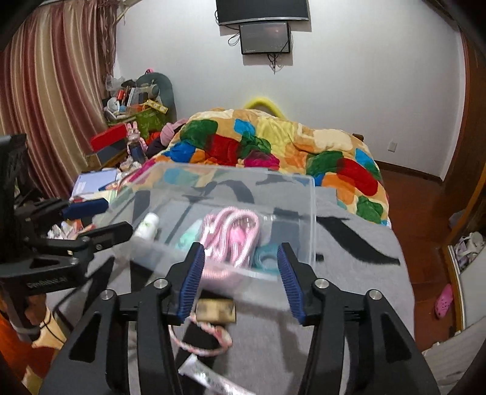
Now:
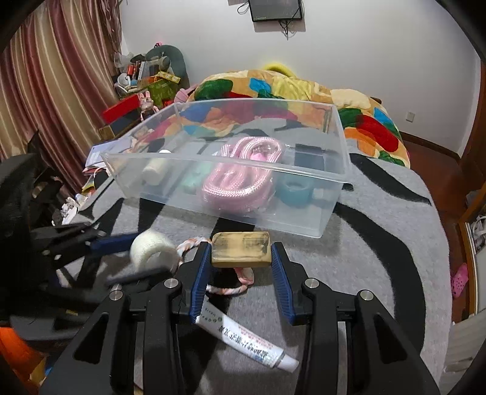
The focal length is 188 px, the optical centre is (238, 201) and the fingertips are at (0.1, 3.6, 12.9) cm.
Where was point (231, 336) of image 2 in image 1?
[216, 386]
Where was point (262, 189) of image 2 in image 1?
[239, 269]
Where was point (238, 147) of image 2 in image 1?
[219, 219]
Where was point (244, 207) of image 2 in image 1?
[223, 284]
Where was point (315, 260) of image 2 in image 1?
[282, 327]
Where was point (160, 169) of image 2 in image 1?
[148, 235]
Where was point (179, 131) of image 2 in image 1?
[164, 183]
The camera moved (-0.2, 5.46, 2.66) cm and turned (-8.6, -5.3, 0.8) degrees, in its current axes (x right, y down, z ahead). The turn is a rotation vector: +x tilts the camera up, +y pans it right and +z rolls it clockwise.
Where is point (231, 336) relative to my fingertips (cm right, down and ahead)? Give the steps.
In image 1: (216, 386)
Lens distortion: too large to triangulate
Estimated depth ≈ 9.7 cm
Right of the camera ≈ -0.4 cm
Down from the camera ≈ 8.5 cm
From the fingertips = (right, down, depth) - fingertips = (-0.4, 8.5, 9.7) - (0.1, 3.6, 12.9) = (-0.5, 4.9, -3.2) cm
Between the fingers? no
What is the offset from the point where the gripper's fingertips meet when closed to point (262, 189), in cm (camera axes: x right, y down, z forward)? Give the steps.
In image 1: (239, 269)
Lens distortion: too large to triangulate
Estimated depth ≈ 13.6 cm
Right of the camera = (x - centre x) * depth / focal length = (262 - 238) * 13.6 / 188 = 1.7 cm
Down from the camera = (y - centre y) * depth / focal length = (189 - 201) * 13.6 / 188 = -0.9 cm
From the fingertips = (right, down, depth) - fingertips = (1.7, -0.9, 13.6) - (0.1, 3.6, 12.9) = (1.6, -4.5, 0.7) cm
Between the fingers? no
